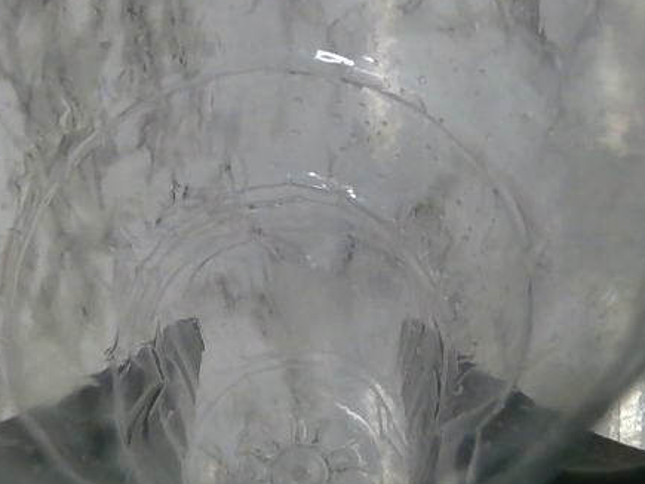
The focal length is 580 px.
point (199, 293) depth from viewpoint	11.0 inches.
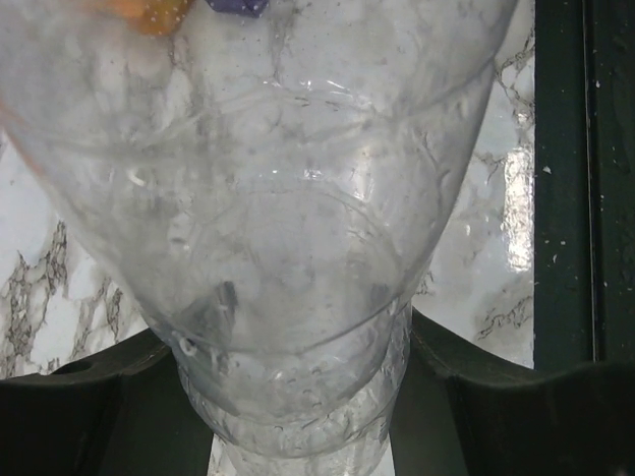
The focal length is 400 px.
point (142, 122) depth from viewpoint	12.9 inches.
